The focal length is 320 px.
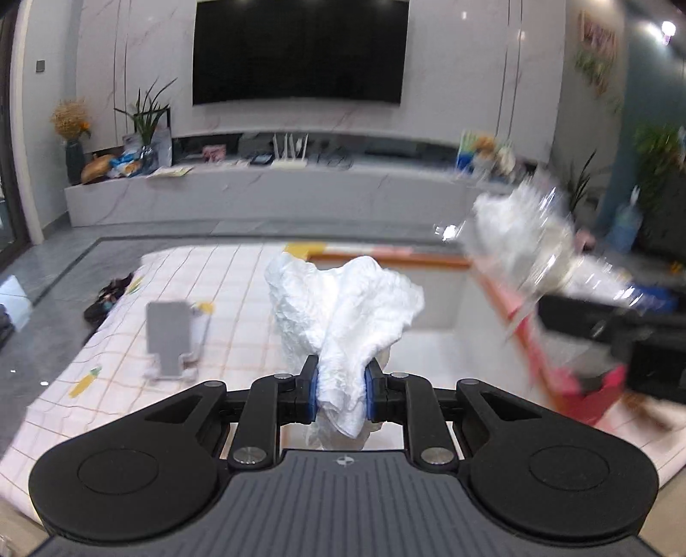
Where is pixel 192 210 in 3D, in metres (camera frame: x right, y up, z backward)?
(-0.876, 0.435, -1.666)

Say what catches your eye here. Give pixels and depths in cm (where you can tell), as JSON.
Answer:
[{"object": "grey phone-shaped slab", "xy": [167, 338]}, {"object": "counter", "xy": [107, 364], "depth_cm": 31.2}, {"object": "crumpled white cloth", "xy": [343, 309]}]

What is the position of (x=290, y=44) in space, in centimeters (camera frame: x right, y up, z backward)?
(-28.7, 127.0, -132.2)

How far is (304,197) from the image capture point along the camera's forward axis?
167.4 centimetres

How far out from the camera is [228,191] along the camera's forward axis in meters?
1.626

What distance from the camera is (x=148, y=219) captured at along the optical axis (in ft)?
5.483

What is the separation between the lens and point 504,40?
1345mm

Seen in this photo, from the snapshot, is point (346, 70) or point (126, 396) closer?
point (126, 396)

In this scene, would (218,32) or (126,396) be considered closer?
(126,396)

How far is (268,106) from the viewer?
1590 mm

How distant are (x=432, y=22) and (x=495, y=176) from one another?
103.0 centimetres

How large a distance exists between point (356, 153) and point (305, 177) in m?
0.392

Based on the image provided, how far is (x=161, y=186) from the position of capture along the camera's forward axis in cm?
156.7

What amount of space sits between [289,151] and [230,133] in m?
0.384

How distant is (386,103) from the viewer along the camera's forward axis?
5.066 ft

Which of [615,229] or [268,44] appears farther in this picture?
[615,229]

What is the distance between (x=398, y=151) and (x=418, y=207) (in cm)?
38.7

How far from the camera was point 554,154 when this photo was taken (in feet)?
5.783
